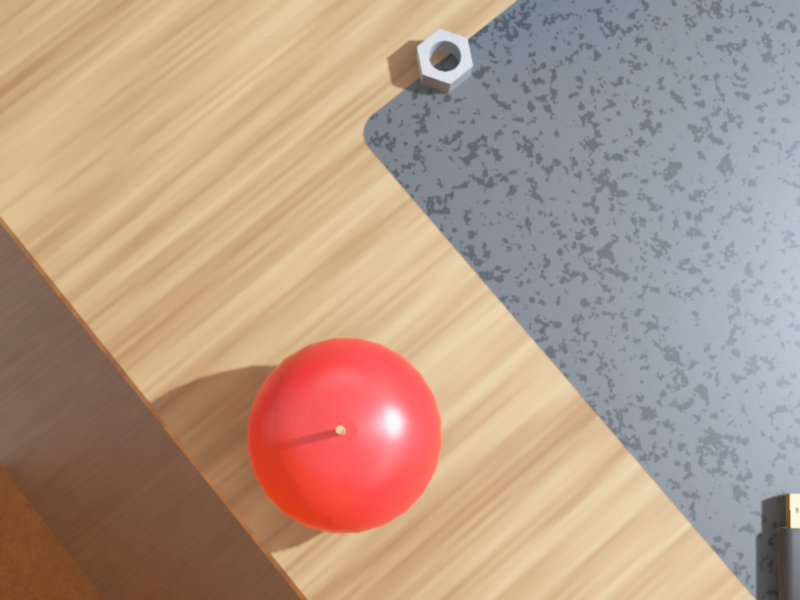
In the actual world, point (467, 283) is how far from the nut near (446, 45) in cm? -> 9.2
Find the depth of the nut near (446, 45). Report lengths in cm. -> 39.7
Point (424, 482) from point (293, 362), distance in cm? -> 5.8
